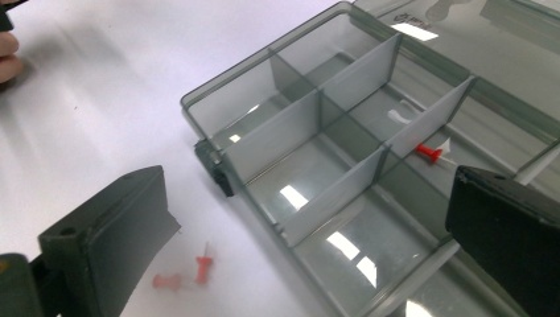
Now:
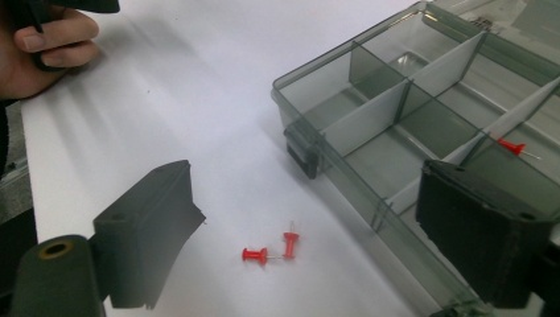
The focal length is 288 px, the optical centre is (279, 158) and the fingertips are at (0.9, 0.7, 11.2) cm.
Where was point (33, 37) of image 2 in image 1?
out of view
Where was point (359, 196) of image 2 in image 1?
[261, 218]
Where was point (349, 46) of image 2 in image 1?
[265, 54]
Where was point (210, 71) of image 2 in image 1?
[141, 83]
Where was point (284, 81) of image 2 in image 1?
[194, 96]
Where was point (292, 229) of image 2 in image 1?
[206, 251]
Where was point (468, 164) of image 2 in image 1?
[383, 175]
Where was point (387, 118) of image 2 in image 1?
[308, 127]
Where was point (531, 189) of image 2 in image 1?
[429, 203]
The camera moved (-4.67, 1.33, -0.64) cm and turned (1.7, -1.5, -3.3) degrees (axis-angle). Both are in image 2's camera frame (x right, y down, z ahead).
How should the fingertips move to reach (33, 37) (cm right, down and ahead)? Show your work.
Match in image 1: out of view, so can't triangulate
Depth ≈ 22.6 cm
Right of the camera ≈ -19.5 cm
Down from the camera ≈ -9.5 cm
Offset = (right, down, depth) − fingertips = (-19.5, -9.5, 22.6) − (0.9, 0.7, 11.2) = (-20.4, -10.2, 11.4) cm
Would the fingertips close on that exact spot? no
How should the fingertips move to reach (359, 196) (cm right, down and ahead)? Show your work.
Match in image 1: (261, 218)
Lens distortion: small
Without the rotation = (261, 218) rotated by (-1.7, 1.5, 3.3) degrees = (265, 226)
Disparity in x = 265 − 359 = -94 px
Pixels from centre = 265 − 279 = -14 px
Depth = (focal length × move right − pixels from centre × move ahead) ÷ disparity = (288 × (-4.67) − (-14) × (-0.64)) ÷ (-94) = (-1344.96 − 8.96) ÷ (-94) = -1353.92 ÷ (-94) = 14.4 cm
Right of the camera = (x − centre x) × depth ÷ focal length = (359 − 279) × 14.4 ÷ 288 = 4.0 cm
Down from the camera = (y − centre y) × depth ÷ focal length = (196 − 158) × 14.4 ÷ 288 = 1.9 cm
Offset = (right, down, depth) − fingertips = (4.0, 1.9, 14.4) − (0.9, 0.7, 11.2) = (3.1, 1.2, 3.2) cm
Would the fingertips close on that exact spot? no
